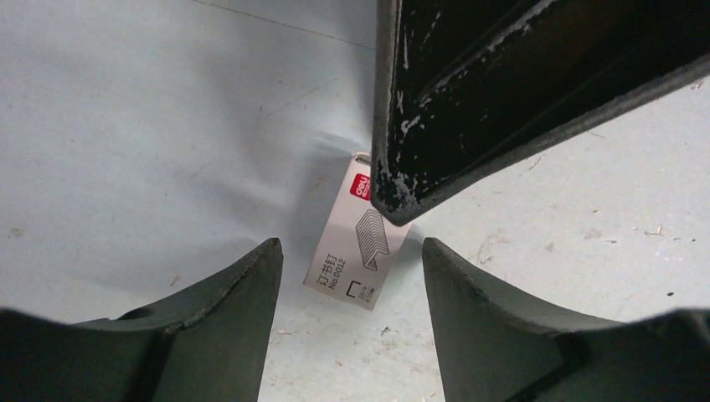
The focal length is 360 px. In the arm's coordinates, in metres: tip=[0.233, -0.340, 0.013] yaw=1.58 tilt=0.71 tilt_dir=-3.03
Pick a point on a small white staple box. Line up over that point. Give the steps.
Small white staple box: pixel (361, 242)
Where the gripper would land: (351, 244)
Error right in the picture ≈ 0.004 m
Error up in the picture ≈ 0.004 m
Picture right, in the arm's axes = (cos(yaw), sin(yaw)) = (cos(1.58), sin(1.58)) = (-0.009, 1.000)
Picture up, in the arm's axes = (-sin(yaw), cos(yaw)) = (-1.000, -0.009)
Move = error right · picture right + error up · picture up = 0.004 · (-0.009, 1.000) + 0.004 · (-1.000, -0.009) = (-0.004, 0.004) m
Goal = tip + move = (0.233, -0.340) + (-0.004, 0.004) = (0.229, -0.336) m
Length of the move = √((-0.004)² + 0.004²) = 0.006 m
Lined up to begin with (within 0.02 m)? 0.006 < 0.02, so yes
